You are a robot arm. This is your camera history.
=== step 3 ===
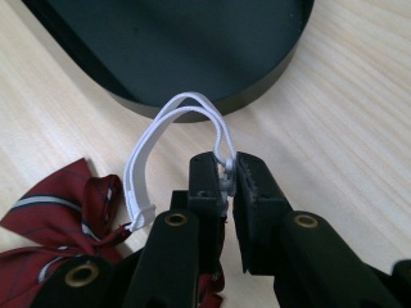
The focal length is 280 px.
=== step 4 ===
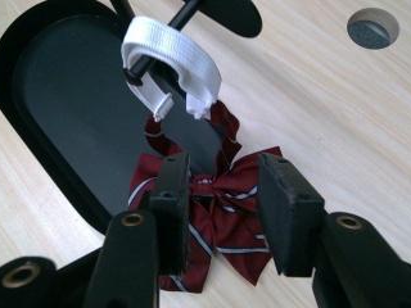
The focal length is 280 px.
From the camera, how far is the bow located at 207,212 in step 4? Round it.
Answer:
22 cm.
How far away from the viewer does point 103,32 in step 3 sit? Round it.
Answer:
19 cm.
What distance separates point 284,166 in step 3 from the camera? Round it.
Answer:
17 cm.
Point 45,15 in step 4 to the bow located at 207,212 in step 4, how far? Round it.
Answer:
29 cm.
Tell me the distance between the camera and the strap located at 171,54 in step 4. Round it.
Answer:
9 cm.
